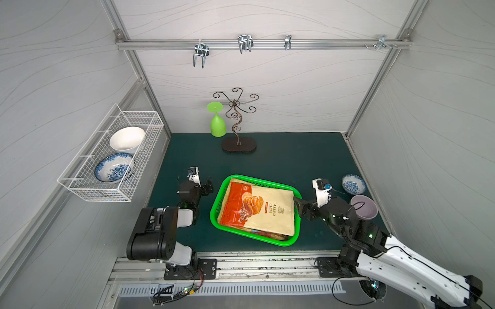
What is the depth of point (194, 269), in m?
0.677
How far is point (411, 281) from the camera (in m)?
0.543
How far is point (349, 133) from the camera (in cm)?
126.0
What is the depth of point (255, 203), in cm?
80.7
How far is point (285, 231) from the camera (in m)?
0.741
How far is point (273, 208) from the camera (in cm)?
80.2
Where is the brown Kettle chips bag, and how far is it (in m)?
(273, 235), 0.788 m
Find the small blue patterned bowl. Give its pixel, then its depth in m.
(354, 184), 0.993 m
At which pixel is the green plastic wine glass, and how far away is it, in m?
(219, 130), 0.988 m
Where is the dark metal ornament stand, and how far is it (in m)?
(230, 144), 1.171 m
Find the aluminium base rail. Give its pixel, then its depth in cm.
(268, 272), 74.3 cm
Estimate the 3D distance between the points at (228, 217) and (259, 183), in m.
0.226
